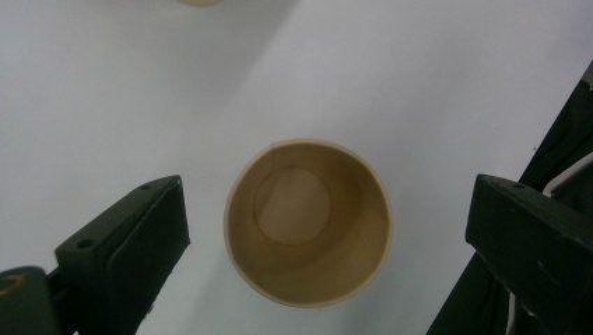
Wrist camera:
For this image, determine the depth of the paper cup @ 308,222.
Roughly 8.3 inches

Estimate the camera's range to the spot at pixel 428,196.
Roughly 8.8 inches

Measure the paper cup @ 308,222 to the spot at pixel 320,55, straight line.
Roughly 4.7 inches

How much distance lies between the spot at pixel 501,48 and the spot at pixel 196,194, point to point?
Roughly 10.0 inches

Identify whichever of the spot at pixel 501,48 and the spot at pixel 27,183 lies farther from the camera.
The spot at pixel 501,48

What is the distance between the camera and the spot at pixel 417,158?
Roughly 8.8 inches

